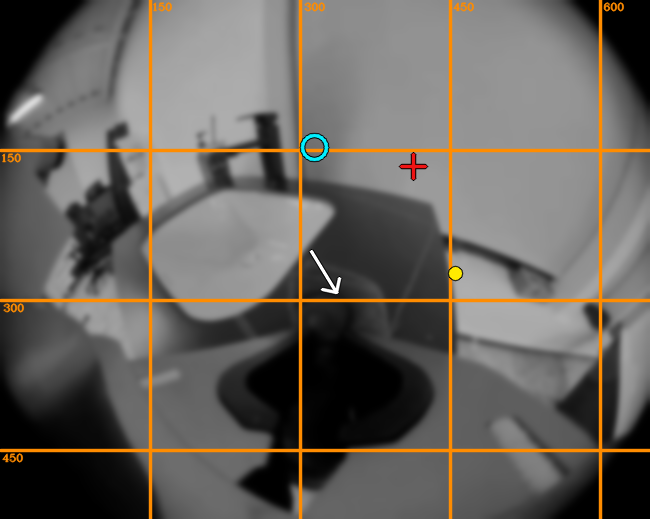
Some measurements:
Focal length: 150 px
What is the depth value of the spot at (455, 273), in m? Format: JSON {"estimate_m": 0.520}
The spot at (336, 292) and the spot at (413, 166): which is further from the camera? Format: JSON {"estimate": "spot at (413, 166)"}
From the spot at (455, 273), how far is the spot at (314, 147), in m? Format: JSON {"estimate_m": 0.779}
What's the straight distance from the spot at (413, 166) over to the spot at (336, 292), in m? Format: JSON {"estimate_m": 0.556}
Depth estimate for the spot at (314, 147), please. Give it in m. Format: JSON {"estimate_m": 0.521}
